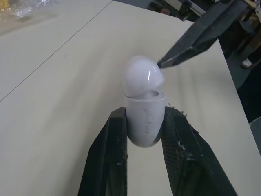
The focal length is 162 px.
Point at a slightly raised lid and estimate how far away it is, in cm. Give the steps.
Location: (140, 75)
Endpoints: (124, 80), (159, 69)
Apparent size = √((159 − 124)² + (80 − 69)²) = 37 px
True size ≈ 1.8 cm
Depth = focal length × true size ÷ apparent size = 162 × 1.8 ÷ 37 = 7.9 cm
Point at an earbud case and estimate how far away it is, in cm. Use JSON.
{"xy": [143, 122], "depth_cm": 7.4}
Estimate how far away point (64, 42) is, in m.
0.36
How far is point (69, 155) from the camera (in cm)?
19.3
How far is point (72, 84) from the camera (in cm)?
27.3
